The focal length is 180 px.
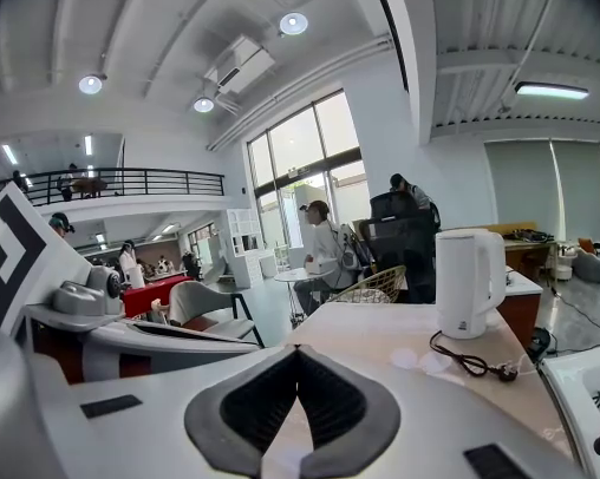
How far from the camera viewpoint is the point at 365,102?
11.266ft

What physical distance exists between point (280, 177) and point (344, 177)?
1922 mm

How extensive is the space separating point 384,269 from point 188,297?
4.896ft

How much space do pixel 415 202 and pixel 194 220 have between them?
7151 mm

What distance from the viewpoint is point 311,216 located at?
1.708 metres

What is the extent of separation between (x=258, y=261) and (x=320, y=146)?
3.381 m

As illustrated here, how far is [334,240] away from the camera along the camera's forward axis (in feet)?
5.109

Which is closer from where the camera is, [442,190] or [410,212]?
[410,212]

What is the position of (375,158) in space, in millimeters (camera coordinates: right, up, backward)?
(1576, 1735, -3497)

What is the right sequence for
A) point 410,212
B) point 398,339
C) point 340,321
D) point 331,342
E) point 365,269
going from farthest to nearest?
point 365,269
point 410,212
point 340,321
point 331,342
point 398,339

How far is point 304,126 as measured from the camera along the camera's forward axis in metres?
4.691

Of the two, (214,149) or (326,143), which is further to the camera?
(214,149)

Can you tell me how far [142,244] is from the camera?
17.694ft

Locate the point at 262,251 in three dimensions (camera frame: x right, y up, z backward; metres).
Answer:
(-0.939, -0.308, -4.414)

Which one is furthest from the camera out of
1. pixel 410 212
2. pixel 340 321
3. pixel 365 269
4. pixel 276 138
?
pixel 276 138

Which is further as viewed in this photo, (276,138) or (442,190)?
(276,138)

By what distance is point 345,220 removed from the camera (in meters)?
4.394

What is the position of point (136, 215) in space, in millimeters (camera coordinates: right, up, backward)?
(-4582, 795, -3963)

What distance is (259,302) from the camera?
2.832 metres

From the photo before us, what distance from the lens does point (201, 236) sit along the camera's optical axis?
6.394 meters

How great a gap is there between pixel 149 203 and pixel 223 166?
9.469ft

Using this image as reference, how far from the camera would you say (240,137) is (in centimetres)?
545.8

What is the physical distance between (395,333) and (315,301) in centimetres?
142.2
